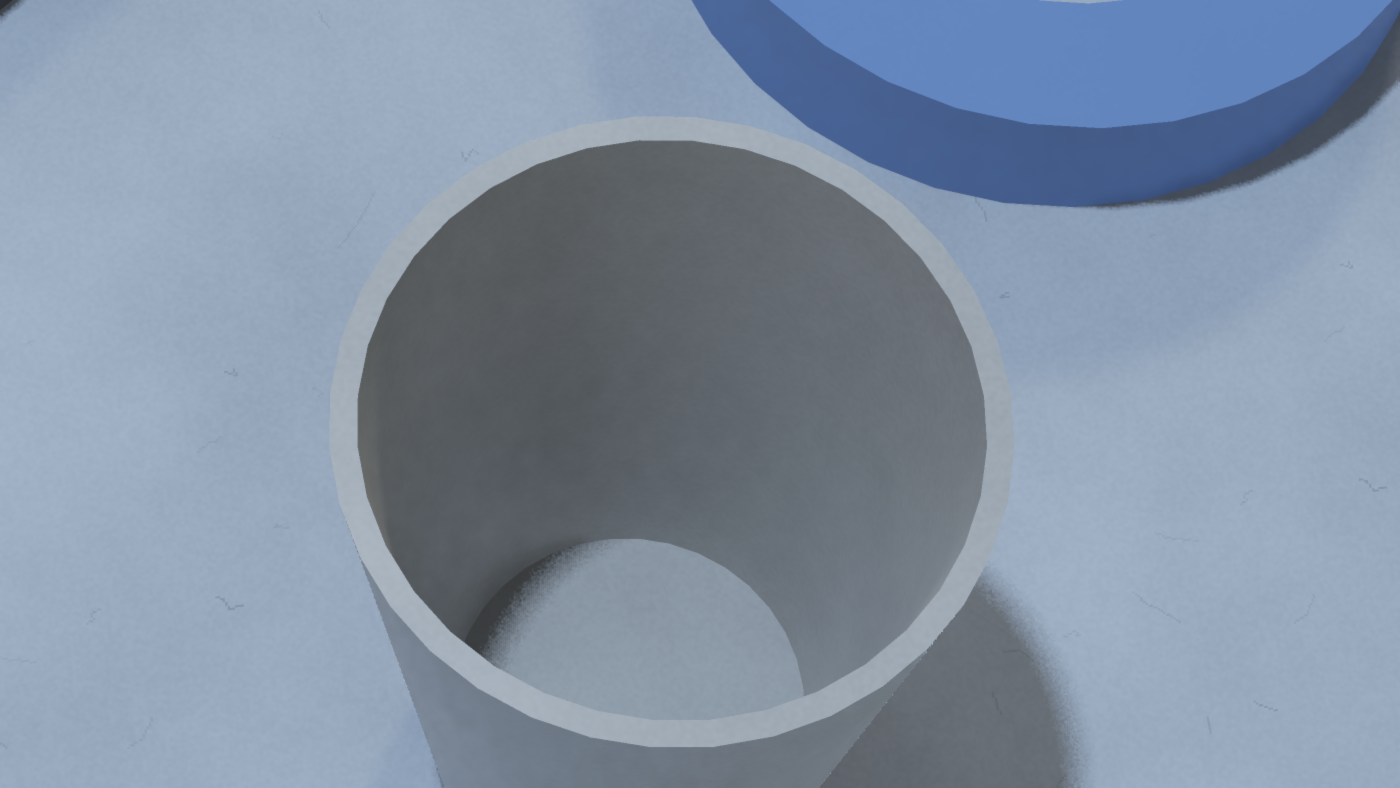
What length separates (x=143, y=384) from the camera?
1.716ft

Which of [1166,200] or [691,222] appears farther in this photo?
[1166,200]

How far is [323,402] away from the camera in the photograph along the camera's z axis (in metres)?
0.524

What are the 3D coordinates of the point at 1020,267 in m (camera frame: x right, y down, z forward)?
(0.045, -0.018, 0.539)

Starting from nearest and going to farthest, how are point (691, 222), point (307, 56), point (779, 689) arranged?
1. point (691, 222)
2. point (779, 689)
3. point (307, 56)

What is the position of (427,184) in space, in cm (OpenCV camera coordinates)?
(-3.8, -2.9, 53.8)

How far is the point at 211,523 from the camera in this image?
20.30 inches

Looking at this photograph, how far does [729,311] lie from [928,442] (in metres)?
0.033

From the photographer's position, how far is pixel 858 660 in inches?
18.66

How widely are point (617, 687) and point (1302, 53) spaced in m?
0.128

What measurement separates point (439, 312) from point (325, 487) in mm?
84

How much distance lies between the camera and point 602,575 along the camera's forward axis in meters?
0.512

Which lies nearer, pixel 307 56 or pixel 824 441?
pixel 824 441

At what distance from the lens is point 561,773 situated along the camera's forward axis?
42.7 centimetres

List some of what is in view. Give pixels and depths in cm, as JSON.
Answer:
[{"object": "cup", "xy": [665, 457], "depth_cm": 49.5}]

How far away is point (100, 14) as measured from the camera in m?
0.545

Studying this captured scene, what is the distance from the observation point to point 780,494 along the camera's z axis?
0.490 m

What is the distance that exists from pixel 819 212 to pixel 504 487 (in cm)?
7.1
